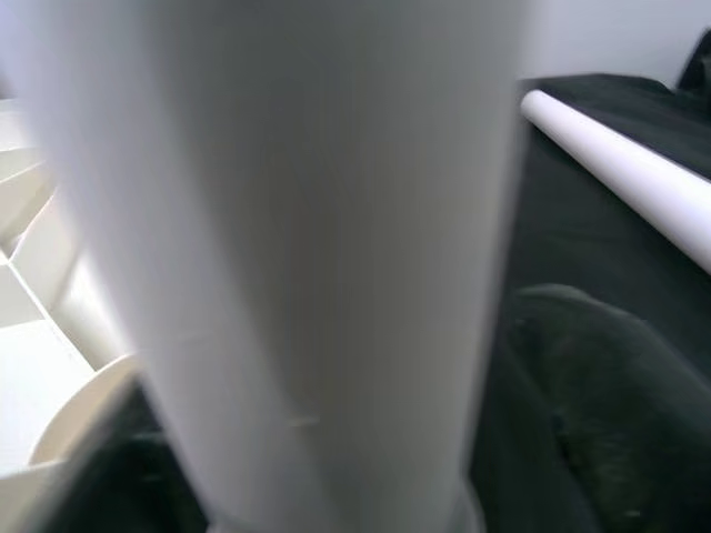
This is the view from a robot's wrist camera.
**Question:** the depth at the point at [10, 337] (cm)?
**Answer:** approx. 18 cm

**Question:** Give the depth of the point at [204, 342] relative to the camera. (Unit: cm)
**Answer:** approx. 6 cm

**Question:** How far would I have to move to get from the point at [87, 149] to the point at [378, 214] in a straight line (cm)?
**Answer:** approx. 5 cm

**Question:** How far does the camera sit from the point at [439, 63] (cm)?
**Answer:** approx. 7 cm

